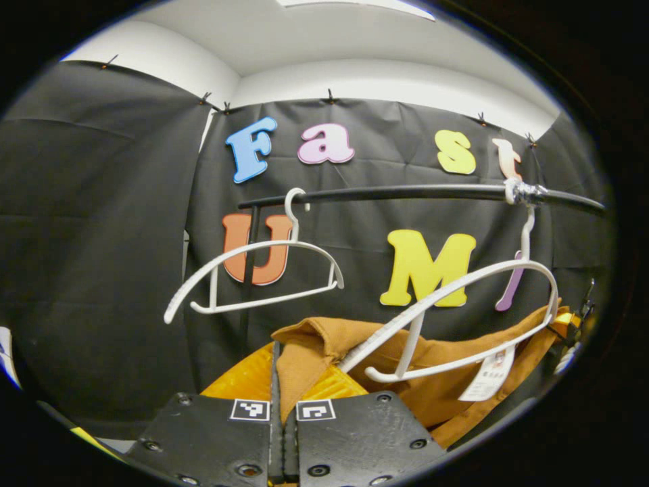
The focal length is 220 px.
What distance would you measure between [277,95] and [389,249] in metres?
1.538

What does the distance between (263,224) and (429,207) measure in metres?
0.609

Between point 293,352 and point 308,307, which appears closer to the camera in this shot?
point 293,352

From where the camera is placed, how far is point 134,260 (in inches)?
20.62

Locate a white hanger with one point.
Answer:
(462,291)

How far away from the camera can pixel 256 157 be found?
0.786 meters

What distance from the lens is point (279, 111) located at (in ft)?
2.648

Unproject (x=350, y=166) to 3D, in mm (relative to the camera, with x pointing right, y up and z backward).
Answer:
(106, 323, -759)

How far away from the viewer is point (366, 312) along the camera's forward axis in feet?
2.321

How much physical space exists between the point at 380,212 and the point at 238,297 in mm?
623

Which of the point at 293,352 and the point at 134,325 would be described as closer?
the point at 293,352

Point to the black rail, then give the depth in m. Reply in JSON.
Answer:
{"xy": [395, 192], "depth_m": 0.226}

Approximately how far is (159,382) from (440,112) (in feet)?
6.008

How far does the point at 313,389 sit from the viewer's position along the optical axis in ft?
0.256

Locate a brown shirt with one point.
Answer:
(435, 361)

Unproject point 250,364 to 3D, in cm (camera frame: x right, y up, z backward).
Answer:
(-3.8, -7.6, -9.7)

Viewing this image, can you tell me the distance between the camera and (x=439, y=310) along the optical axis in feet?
2.085

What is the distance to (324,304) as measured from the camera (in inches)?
28.87

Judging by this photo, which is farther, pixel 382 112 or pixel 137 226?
pixel 382 112

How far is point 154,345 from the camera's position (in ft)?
1.783
